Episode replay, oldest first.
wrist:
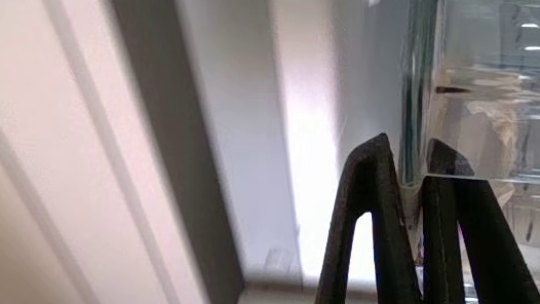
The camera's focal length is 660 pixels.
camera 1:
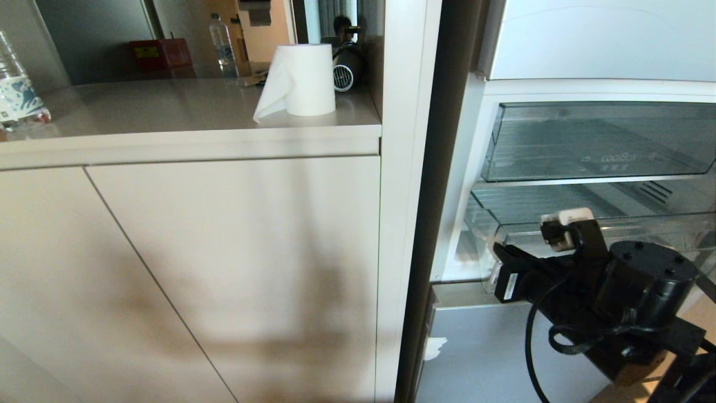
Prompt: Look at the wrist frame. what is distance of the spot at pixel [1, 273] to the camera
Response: Approximately 36.9 cm

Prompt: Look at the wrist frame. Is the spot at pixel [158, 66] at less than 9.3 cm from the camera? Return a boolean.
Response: False

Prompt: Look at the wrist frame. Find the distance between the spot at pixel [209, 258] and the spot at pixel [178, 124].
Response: Approximately 8.9 cm

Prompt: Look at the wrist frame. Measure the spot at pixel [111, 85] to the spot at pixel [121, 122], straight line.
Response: Approximately 1.8 cm

